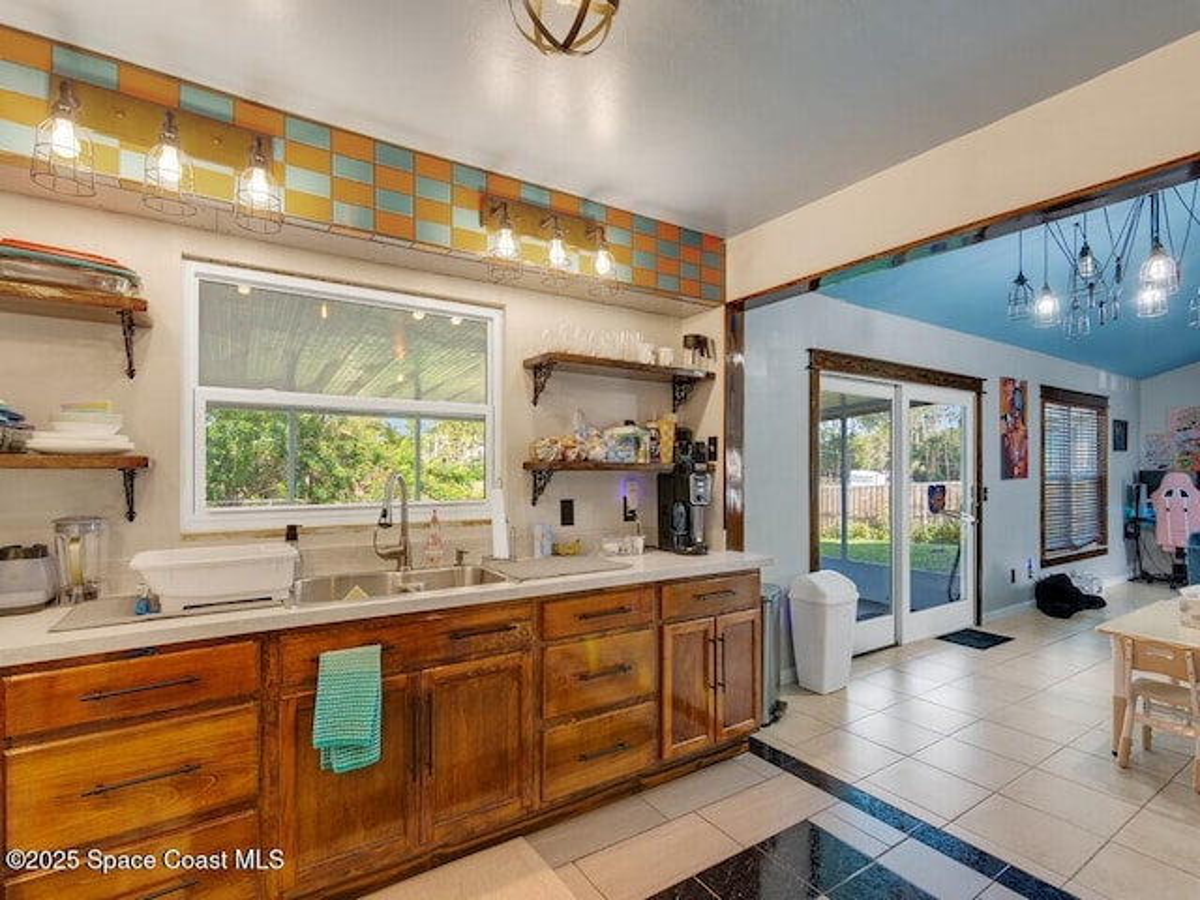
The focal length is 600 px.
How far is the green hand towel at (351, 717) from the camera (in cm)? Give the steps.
Endpoints: (345, 648), (345, 773)
Physical span ≈ 37.5 cm
Span in pixels = 773 − 648 = 125 px
Distance = focal length × physical span / span in pixels = 600 × 37.5 / 125 = 180.0 cm
